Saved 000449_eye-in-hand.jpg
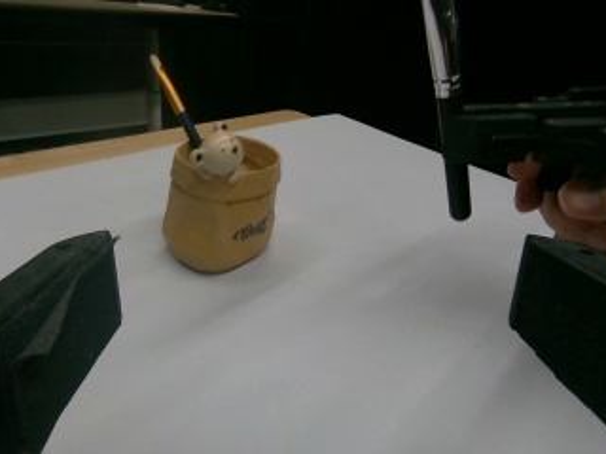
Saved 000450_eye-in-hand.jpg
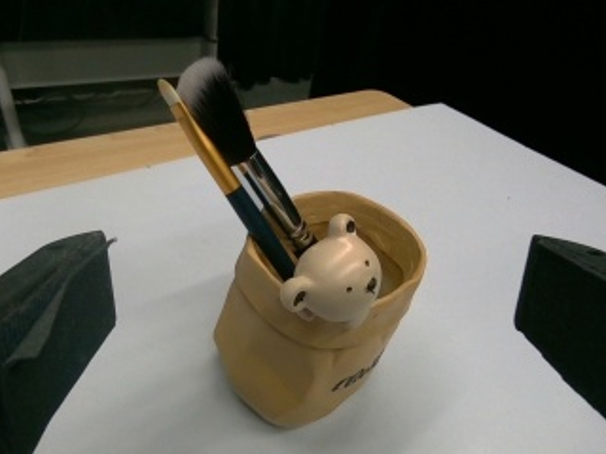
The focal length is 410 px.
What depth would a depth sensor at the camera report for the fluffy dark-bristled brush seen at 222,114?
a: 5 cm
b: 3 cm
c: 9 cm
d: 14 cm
d: 14 cm
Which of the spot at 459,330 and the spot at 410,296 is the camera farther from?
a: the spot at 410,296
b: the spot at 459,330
b: the spot at 459,330
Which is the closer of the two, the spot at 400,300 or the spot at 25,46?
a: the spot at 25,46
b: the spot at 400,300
b: the spot at 400,300
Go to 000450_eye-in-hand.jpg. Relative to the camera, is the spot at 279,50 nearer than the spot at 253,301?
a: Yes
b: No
b: No
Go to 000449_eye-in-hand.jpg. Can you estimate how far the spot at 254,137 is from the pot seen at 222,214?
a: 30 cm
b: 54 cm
a: 30 cm
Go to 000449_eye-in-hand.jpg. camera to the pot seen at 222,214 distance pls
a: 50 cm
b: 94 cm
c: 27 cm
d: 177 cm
c: 27 cm
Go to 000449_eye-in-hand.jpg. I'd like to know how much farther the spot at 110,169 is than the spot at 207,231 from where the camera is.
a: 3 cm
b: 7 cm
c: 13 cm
c: 13 cm
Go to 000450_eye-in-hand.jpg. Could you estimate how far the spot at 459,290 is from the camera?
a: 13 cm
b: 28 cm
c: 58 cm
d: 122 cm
b: 28 cm
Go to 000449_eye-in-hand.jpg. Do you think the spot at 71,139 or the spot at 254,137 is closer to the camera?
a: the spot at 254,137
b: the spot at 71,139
a: the spot at 254,137
